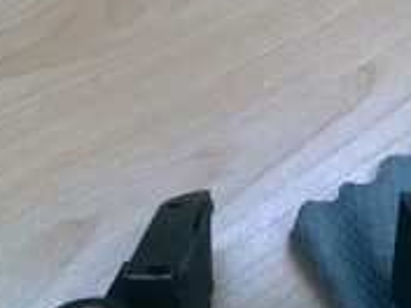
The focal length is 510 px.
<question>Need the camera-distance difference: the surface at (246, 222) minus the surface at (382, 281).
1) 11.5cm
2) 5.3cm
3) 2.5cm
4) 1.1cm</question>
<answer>3)</answer>
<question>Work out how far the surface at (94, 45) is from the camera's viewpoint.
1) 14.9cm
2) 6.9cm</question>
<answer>1)</answer>
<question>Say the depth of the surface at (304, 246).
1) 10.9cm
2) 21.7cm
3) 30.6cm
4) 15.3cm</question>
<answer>1)</answer>
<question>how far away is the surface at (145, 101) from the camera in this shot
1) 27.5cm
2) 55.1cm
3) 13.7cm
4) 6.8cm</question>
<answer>3)</answer>
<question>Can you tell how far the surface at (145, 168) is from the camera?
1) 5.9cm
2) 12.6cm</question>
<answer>2)</answer>
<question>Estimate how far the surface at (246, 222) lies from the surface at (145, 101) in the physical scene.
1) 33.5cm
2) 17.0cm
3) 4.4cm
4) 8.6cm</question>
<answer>3)</answer>
